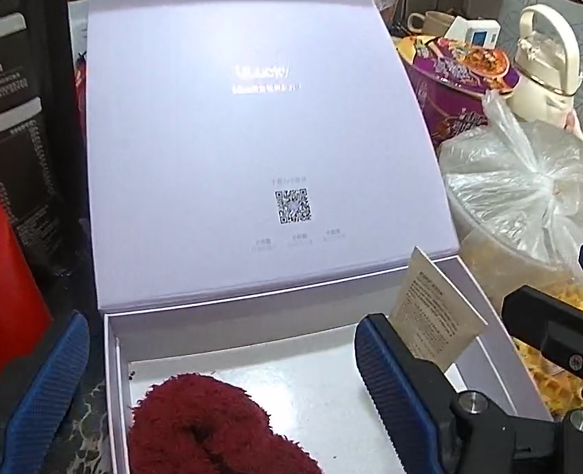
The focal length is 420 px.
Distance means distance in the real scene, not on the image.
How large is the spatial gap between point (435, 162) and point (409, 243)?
0.06m

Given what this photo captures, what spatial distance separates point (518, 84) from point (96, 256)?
16.78 inches

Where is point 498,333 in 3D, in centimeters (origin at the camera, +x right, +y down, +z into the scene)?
(13.0, 6.1, 23.6)

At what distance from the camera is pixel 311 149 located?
0.822 ft

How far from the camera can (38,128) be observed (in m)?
0.20

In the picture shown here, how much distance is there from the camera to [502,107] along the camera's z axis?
0.998 ft

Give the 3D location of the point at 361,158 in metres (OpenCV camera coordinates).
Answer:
(0.045, -0.048, 0.259)

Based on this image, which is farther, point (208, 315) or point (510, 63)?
point (510, 63)

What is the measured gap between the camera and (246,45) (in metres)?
0.26

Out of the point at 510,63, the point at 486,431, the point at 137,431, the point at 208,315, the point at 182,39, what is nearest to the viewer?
the point at 486,431

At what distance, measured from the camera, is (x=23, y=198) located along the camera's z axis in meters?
0.21

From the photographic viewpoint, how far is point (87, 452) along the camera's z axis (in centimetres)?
19.7

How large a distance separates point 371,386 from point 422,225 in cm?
17.1

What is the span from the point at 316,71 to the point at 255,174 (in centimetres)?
8.8

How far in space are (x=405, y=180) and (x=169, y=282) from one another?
0.16 meters

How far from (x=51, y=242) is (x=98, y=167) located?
73 mm

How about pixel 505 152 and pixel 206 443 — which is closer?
pixel 206 443

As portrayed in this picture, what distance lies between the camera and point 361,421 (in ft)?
0.78

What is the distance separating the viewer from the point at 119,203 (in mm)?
212

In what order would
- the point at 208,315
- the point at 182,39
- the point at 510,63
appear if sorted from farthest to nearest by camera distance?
the point at 510,63 → the point at 182,39 → the point at 208,315

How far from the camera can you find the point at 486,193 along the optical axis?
0.851 ft

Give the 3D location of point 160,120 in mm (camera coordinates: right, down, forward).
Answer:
(-74, -67, 229)

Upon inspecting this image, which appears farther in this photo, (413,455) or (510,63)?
(510,63)
